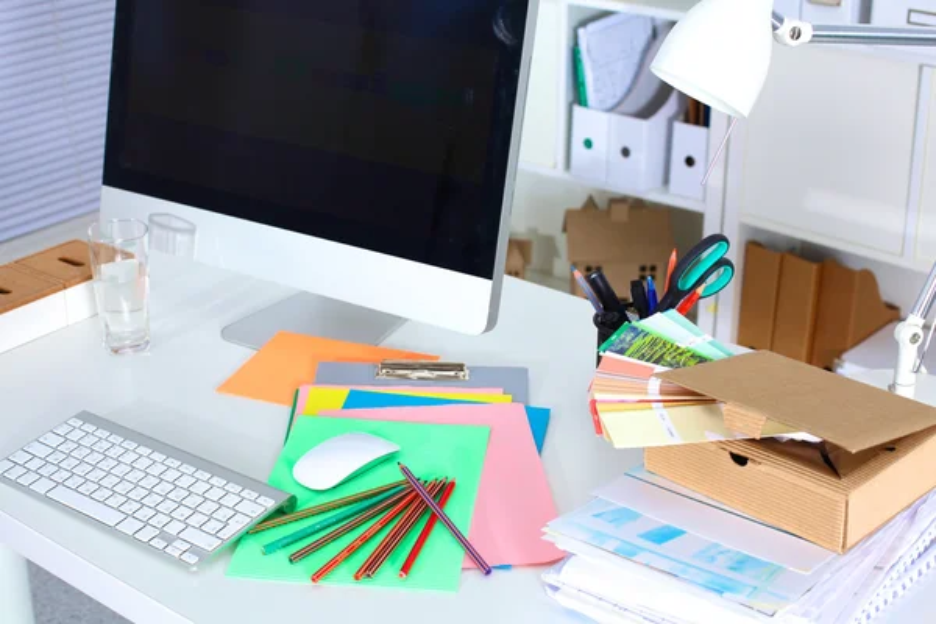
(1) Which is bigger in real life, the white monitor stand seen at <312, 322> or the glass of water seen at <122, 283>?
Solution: The white monitor stand, I'd say.
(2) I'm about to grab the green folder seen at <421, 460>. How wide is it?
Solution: 18 centimetres, roughly.
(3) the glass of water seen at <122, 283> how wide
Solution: I'd put it at 6 centimetres.
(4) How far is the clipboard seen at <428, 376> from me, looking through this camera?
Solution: Its depth is about 192 centimetres.
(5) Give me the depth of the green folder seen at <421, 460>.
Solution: About 176 centimetres from the camera.
